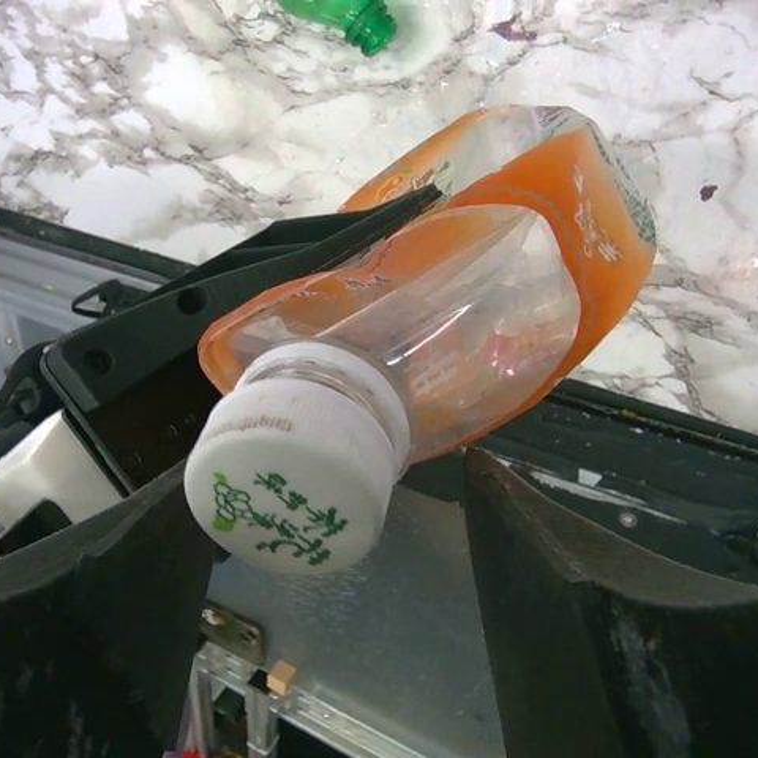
Distance from the claw tips to the green bottle is estimated at 317 millimeters.
Distance from the claw tips to the white cap is estimated at 67 millimeters.
